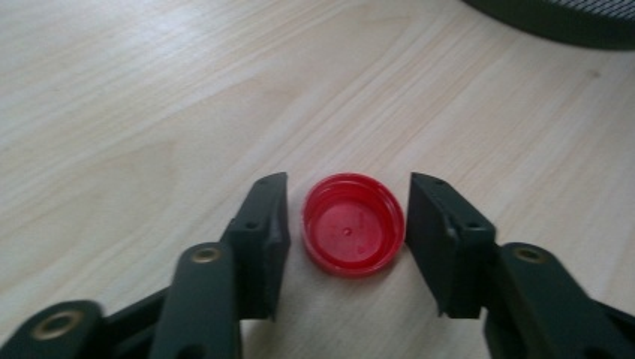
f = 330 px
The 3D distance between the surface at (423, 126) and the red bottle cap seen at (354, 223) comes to 5.5 cm.
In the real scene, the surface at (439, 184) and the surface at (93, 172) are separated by 11.8 cm, point to point.
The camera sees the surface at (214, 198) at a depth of 11.5 cm.
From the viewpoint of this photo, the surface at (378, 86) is 14.5 cm away.
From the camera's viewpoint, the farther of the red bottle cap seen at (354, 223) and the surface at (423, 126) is the surface at (423, 126).
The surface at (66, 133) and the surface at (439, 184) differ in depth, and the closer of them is the surface at (439, 184).
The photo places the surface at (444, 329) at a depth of 10.0 cm.
